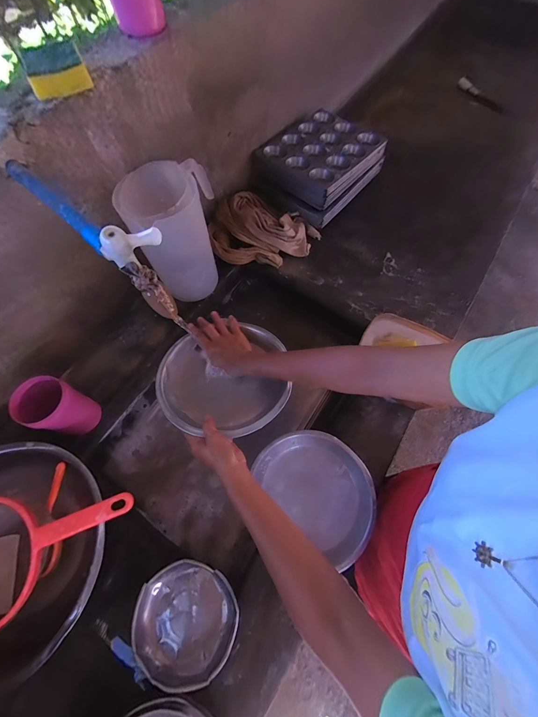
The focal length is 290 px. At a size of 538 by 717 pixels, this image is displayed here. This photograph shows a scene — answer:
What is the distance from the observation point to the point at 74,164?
450 mm

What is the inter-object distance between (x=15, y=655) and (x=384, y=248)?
109.5 cm

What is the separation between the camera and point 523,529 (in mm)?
194

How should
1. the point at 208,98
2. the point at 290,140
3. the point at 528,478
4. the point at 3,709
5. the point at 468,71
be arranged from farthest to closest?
the point at 468,71 → the point at 290,140 → the point at 208,98 → the point at 3,709 → the point at 528,478

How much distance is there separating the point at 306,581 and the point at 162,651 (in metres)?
0.33

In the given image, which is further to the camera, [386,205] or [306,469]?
[386,205]

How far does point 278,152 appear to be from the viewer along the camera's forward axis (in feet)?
2.58

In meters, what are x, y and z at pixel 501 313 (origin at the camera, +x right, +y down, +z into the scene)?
(1.255, -0.244, 1.537)

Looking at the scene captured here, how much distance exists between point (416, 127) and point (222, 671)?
1.70 metres

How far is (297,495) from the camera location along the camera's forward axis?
562 mm

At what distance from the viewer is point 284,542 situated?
14.34 inches

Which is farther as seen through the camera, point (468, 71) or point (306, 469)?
point (468, 71)

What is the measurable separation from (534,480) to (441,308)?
23.96 inches

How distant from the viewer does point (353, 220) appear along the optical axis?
83.4 centimetres

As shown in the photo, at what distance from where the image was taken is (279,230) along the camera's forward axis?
0.74 m

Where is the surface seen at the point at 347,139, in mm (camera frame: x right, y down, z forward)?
(232, -650, 838)

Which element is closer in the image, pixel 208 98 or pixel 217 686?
pixel 217 686

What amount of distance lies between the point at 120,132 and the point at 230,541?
790mm

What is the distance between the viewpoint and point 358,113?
3.877ft

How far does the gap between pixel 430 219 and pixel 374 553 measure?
887 mm

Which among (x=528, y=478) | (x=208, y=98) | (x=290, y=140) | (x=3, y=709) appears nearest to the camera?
(x=528, y=478)

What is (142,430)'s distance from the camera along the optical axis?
0.67m

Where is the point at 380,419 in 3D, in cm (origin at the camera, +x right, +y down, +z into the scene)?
(23.7, 12.9, 60.9)
